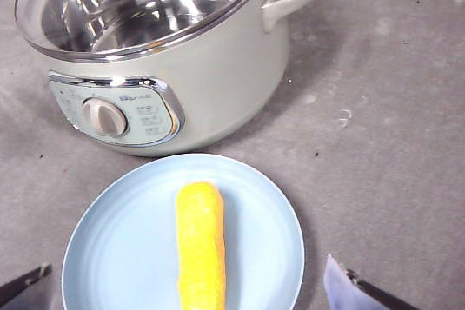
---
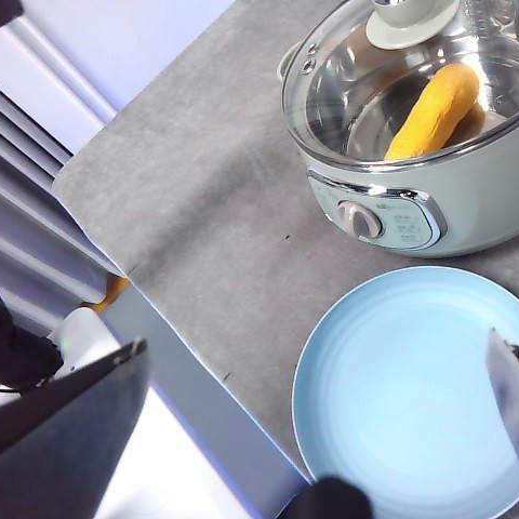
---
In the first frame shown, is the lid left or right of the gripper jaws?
left
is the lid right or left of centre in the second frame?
right
